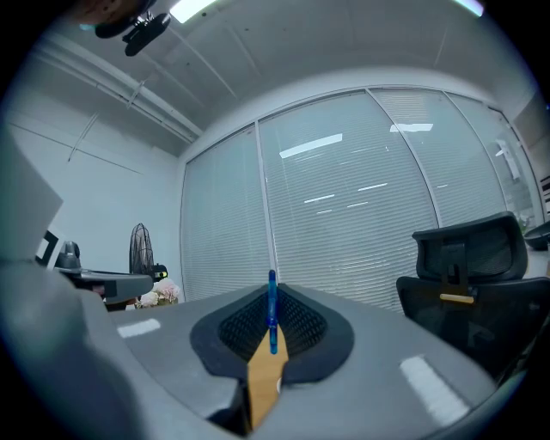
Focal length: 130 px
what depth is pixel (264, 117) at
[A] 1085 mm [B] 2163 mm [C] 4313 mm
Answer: [A]
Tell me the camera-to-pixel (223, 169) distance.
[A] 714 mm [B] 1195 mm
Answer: [B]
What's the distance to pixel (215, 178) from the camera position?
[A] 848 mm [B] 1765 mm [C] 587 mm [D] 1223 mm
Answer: [D]
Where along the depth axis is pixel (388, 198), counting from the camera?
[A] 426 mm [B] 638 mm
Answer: [B]
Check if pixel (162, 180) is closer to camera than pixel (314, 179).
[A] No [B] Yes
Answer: [A]
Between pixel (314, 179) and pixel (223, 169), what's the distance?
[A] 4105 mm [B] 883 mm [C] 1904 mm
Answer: [B]
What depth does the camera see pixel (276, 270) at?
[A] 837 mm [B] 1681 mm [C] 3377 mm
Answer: [A]
